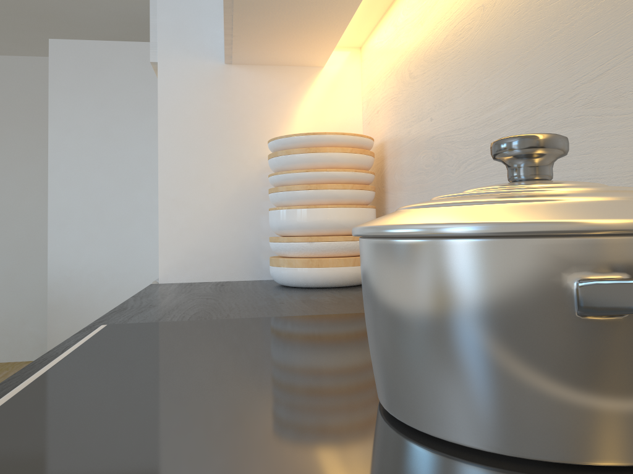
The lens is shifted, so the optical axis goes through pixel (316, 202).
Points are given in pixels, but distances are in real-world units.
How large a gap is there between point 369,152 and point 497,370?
1.04 metres

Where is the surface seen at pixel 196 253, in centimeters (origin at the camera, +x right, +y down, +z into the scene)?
(-32, 14, 148)

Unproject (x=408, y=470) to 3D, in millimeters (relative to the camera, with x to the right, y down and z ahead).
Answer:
(49, 141, 288)

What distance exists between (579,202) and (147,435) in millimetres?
295

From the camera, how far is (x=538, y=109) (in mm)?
684

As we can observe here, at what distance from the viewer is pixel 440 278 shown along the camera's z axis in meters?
0.31

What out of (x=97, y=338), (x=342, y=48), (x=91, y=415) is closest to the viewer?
(x=91, y=415)

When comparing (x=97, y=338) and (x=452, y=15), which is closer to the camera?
(x=97, y=338)

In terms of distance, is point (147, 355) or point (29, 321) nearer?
point (147, 355)

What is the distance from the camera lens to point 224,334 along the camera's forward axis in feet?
2.26

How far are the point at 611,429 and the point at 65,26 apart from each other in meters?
4.70

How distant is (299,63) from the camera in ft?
5.02

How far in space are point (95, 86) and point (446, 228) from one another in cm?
380

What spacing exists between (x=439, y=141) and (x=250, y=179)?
652 mm

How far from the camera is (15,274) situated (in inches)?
189

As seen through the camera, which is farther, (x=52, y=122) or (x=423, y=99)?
(x=52, y=122)

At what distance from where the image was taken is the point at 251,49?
4.59 feet

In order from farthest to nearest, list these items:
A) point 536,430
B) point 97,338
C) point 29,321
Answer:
point 29,321 → point 97,338 → point 536,430

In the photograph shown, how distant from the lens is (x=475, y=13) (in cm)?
86

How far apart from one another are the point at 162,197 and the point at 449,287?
4.15 ft

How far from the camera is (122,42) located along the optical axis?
3.72 meters

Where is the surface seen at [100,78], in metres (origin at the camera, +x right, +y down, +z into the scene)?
(-1.45, -0.84, 3.68)

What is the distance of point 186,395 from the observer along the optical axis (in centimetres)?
43
